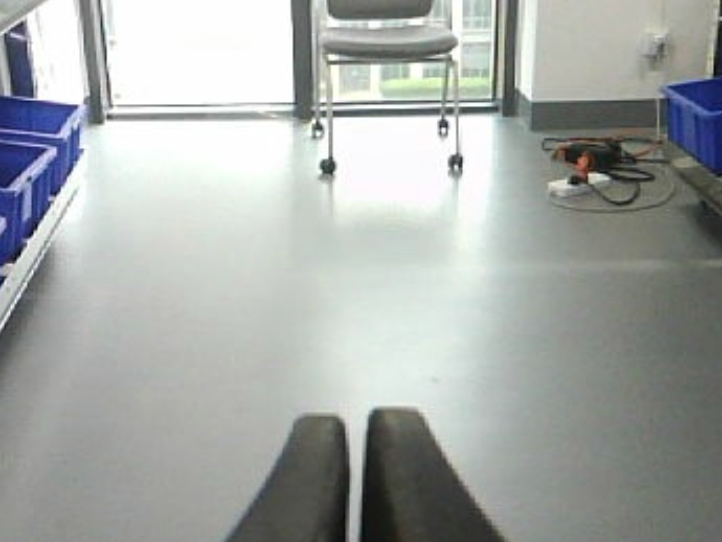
1. Tell me the distance from the camera to point column 697, row 530. Give it in m. Just the number.
1.66
2. how far is point column 204, row 103 from point column 697, row 530 in real life
Give it in m. Just the number.
2.99
3. How far off is point column 306, row 300 from whoever took this picture? Give it in m. Just the number.
2.50
4. Where along the depth axis is point column 155, row 93, counting from the camera? Give it in m. Just the number.
4.19
5. At what distance from the camera does point column 396, row 446 appear? Give it in m. Just the number.
0.11
6. Please give distance of point column 407, row 528 from point column 528, row 371. Give it in m. Just the number.
2.10
7. Identify whichever of point column 407, row 528 and point column 528, row 371 lies farther from the camera.
point column 528, row 371
8. Please report the distance between the lens and point column 204, row 103. Give it in m. Just the number.
4.18
